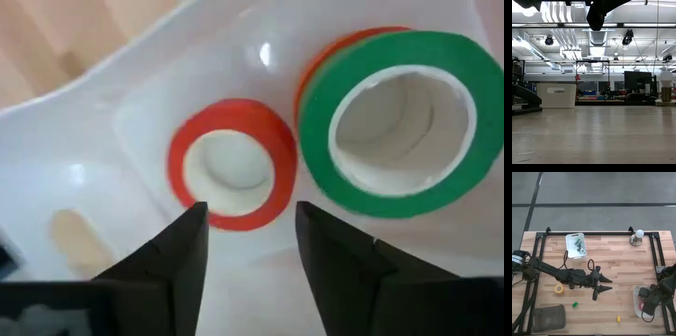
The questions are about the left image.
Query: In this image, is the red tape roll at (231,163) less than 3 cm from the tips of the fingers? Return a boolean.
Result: False
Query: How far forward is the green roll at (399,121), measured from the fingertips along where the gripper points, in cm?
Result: 4.1
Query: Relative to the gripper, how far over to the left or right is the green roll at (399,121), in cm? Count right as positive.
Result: 6.7
